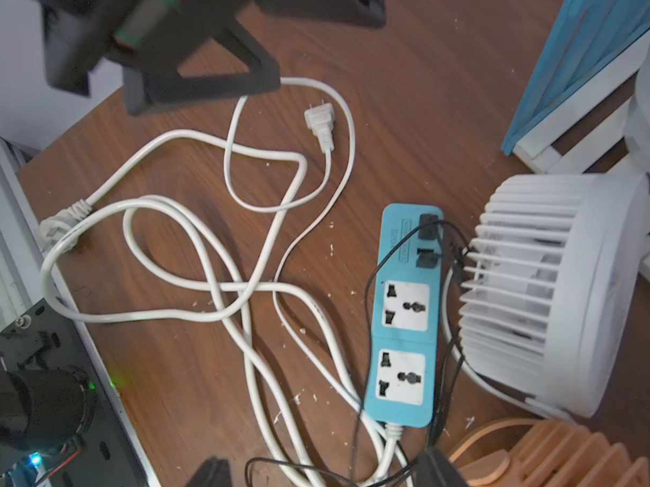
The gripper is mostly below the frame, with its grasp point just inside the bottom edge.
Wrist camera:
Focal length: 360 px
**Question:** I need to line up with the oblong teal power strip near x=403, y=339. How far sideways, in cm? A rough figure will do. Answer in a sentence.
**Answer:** To be in line with the oblong teal power strip near x=403, y=339, the fingertips should slide 7 centimetres right.

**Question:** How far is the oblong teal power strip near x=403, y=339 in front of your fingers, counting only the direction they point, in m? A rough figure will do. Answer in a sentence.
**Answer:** Looking down the gripper's axis, the fingertips are behind the oblong teal power strip near x=403, y=339 by 0.15 metres.

